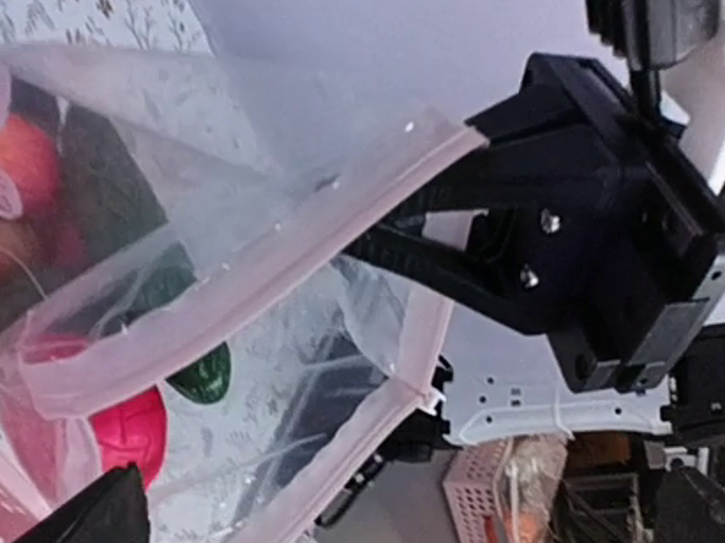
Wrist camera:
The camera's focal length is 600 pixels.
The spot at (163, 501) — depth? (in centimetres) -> 41.8 cm
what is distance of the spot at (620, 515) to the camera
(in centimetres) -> 309.0 cm
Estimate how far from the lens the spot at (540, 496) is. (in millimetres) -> 816 mm
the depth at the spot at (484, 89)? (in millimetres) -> 556 mm
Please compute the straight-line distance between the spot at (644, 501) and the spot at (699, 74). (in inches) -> 138.9 in
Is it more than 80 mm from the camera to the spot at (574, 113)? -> yes
